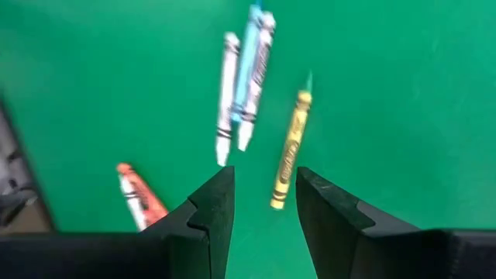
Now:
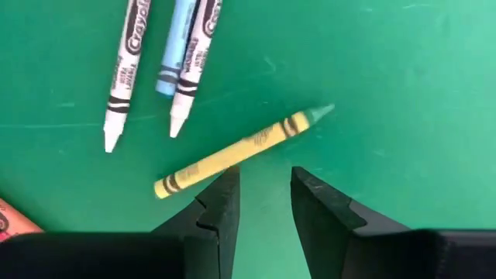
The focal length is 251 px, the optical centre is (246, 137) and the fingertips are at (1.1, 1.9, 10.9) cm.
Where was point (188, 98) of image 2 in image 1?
[248, 123]
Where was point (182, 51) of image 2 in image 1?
[244, 94]
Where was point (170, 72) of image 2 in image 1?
[239, 107]
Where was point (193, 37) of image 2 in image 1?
[248, 84]
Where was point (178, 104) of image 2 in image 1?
[242, 127]
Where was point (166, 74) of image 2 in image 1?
[237, 109]
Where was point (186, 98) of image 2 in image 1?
[247, 124]
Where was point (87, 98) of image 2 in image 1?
[204, 128]
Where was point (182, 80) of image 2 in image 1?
[244, 112]
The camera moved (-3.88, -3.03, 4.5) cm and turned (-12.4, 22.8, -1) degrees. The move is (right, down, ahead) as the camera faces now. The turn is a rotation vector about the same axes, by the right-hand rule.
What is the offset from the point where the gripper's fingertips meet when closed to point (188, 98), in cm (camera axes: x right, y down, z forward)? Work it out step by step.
In image 1: (248, 123)
Lens distortion: small
With the camera's turn undone = (248, 123) rotated by (12.4, -22.8, 1) degrees = (141, 62)
Parallax in x = 141 - 188 = -47 px
Pixels from centre = 141 - 246 = -105 px
Depth = (focal length · move right - pixels from centre · move ahead) / parallax = (251 · (-3.88) - (-105) · 4.5) / (-47) = (-973.88 - (-472.5)) / (-47) = -501.38 / (-47) = 10.7 cm
Right of the camera = (x - centre x) · depth / focal length = (188 - 246) · 10.7 / 251 = -2.5 cm
Down from the camera = (y - centre y) · depth / focal length = (98 - 137) · 10.7 / 251 = -1.7 cm
From the fingertips = (right, down, depth) - fingertips = (-2.5, -1.7, 10.7) - (1.1, 1.9, 10.9) = (-3.6, -3.6, -0.2) cm
If I closed now, would that point be between the fingertips? no
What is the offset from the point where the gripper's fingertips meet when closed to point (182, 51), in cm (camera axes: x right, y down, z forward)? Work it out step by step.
In image 1: (244, 94)
Lens distortion: small
With the camera's turn undone = (244, 94) rotated by (12.4, -22.8, 1) degrees = (135, 26)
Parallax in x = 135 - 182 = -47 px
Pixels from centre = 135 - 246 = -111 px
Depth = (focal length · move right - pixels from centre · move ahead) / parallax = (251 · (-3.88) - (-111) · 4.5) / (-47) = (-973.88 - (-499.5)) / (-47) = -474.38 / (-47) = 10.1 cm
Right of the camera = (x - centre x) · depth / focal length = (182 - 246) · 10.1 / 251 = -2.6 cm
Down from the camera = (y - centre y) · depth / focal length = (51 - 137) · 10.1 / 251 = -3.5 cm
From the fingertips = (right, down, depth) - fingertips = (-2.6, -3.5, 10.1) - (1.1, 1.9, 10.9) = (-3.7, -5.4, -0.8) cm
If I closed now, would that point be between the fingertips? no
